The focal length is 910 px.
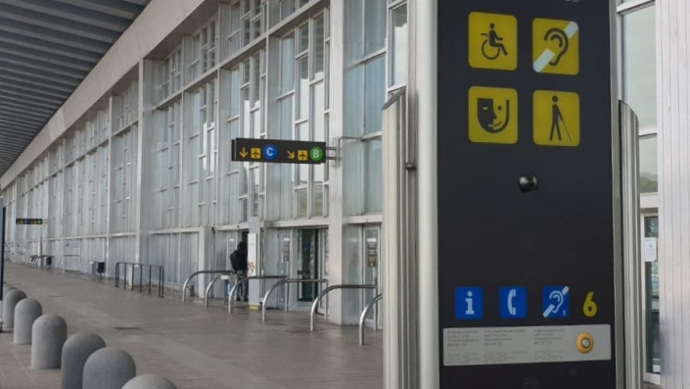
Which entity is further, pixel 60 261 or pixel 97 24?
pixel 60 261

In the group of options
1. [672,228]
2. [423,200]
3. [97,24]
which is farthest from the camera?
[97,24]

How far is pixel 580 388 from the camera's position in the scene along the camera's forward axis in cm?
370

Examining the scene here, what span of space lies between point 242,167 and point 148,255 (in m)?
10.5

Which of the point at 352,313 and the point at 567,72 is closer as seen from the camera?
the point at 567,72

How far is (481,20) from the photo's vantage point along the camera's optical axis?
3.58 meters

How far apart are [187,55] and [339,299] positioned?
51.5 feet

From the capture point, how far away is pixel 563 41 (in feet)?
12.1

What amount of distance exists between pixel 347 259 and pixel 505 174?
14.8 m

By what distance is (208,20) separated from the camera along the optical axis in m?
28.6

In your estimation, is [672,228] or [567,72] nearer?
[567,72]

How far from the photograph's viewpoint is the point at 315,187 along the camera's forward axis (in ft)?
67.6

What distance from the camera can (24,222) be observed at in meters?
43.6

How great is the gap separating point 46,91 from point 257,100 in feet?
89.1

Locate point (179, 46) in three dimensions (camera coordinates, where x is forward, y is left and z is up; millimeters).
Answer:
(32046, 5867, 5245)

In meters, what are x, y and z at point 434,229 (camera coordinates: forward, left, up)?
(3.46, -0.33, -0.13)

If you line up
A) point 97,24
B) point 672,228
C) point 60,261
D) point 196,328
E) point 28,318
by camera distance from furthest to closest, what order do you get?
1. point 60,261
2. point 97,24
3. point 196,328
4. point 28,318
5. point 672,228

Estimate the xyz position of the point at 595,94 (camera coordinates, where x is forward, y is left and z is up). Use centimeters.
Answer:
(376, -100, 40)

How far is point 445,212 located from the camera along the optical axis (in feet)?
11.5

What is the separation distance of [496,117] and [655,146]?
7.91 m

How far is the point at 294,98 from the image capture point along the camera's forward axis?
874 inches

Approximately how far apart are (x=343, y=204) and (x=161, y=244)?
1688cm

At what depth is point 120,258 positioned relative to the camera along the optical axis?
133 ft
